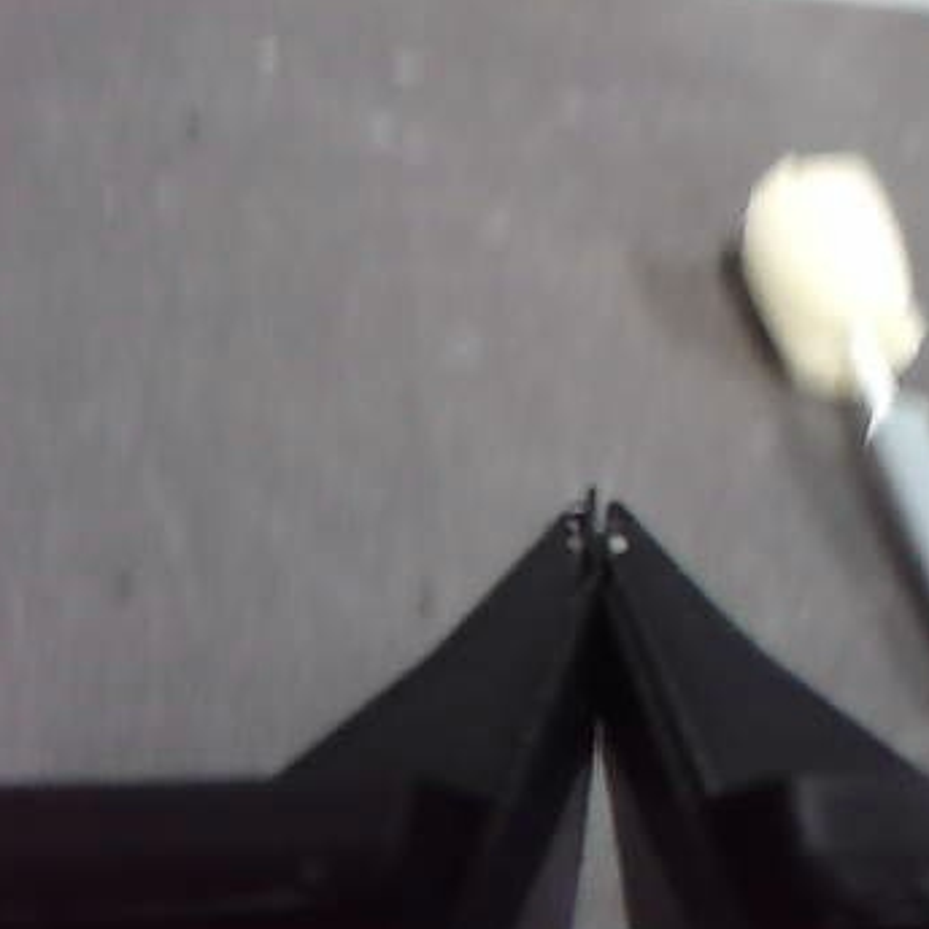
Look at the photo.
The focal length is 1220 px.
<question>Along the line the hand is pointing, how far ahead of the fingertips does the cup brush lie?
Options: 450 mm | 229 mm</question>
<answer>229 mm</answer>
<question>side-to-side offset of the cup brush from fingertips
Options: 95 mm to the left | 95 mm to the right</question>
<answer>95 mm to the right</answer>
